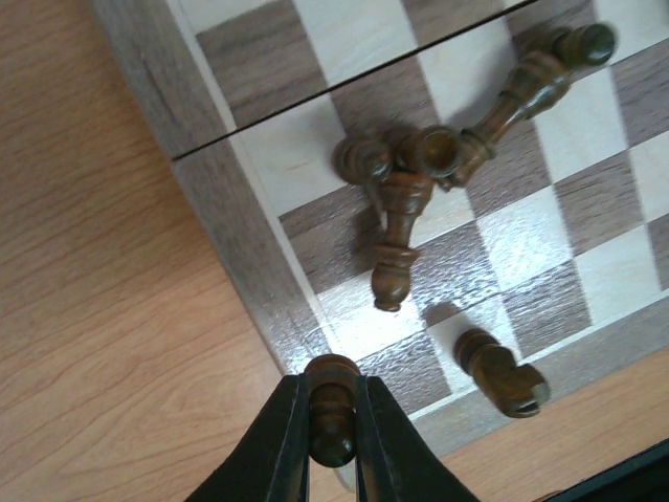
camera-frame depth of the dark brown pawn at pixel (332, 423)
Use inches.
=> 3.4 inches.
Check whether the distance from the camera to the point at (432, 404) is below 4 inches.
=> No.
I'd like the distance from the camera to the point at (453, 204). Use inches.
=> 5.5 inches.
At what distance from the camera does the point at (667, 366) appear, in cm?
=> 20.0 centimetres.
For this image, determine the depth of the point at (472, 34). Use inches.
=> 5.1 inches.
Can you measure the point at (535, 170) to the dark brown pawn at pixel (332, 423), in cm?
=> 11.1 centimetres.
